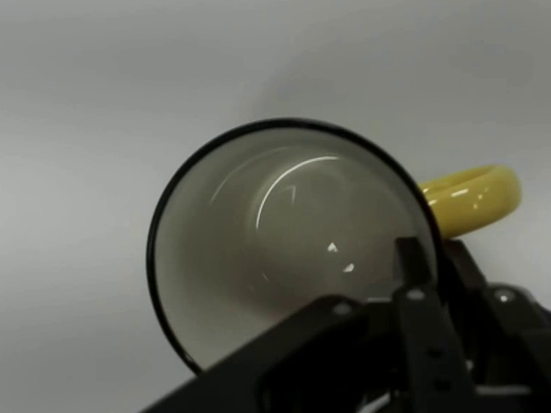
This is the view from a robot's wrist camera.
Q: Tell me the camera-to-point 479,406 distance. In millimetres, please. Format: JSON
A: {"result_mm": 81}
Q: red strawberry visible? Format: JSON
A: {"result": false}
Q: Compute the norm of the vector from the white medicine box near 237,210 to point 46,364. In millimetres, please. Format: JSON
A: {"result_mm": null}
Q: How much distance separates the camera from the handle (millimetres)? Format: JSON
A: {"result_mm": 170}
